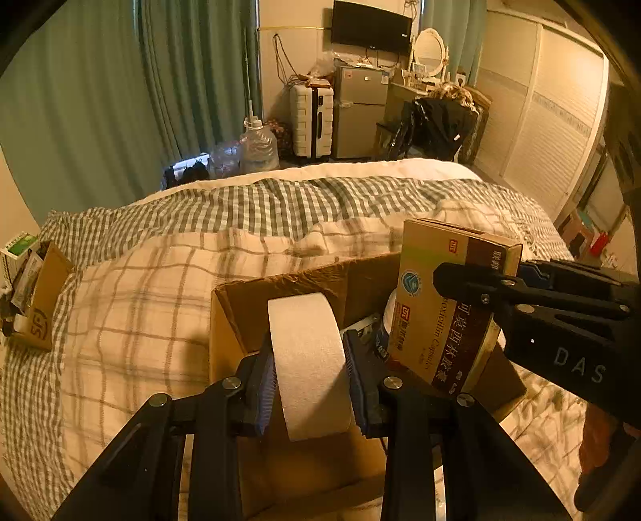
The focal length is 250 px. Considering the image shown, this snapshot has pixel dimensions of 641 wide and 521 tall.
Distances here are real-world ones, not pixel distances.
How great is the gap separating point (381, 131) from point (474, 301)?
162.8 centimetres

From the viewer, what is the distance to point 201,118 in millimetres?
1510

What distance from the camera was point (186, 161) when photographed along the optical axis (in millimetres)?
1734

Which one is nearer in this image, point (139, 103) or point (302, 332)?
point (302, 332)

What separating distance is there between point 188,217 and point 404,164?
0.58 metres

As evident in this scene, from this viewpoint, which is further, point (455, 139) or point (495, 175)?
point (495, 175)

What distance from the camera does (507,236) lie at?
33.9cm

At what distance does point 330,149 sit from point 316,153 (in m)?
0.12

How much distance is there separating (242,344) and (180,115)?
1.98 meters

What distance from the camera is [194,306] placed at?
0.819 ft

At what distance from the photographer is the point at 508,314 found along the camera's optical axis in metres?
0.08

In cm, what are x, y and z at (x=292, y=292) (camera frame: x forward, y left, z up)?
(22.2, 1.7, -1.8)

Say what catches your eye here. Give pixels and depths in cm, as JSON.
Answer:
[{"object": "small fridge", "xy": [361, 112], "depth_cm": 153.8}, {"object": "checked blanket", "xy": [140, 289], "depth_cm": 24.5}, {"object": "carton", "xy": [445, 305], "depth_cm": 14.8}, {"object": "open cardboard box", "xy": [236, 305], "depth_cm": 21.4}, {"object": "suitcase", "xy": [311, 120], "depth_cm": 151.2}, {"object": "white tape roll", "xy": [309, 365], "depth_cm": 9.1}]

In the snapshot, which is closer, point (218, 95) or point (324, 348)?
point (324, 348)

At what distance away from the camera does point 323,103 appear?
55.66 inches

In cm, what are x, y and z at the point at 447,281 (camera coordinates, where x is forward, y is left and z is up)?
(13.4, -8.2, -0.5)

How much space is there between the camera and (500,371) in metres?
0.14

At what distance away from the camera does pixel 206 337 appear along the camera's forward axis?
0.24m
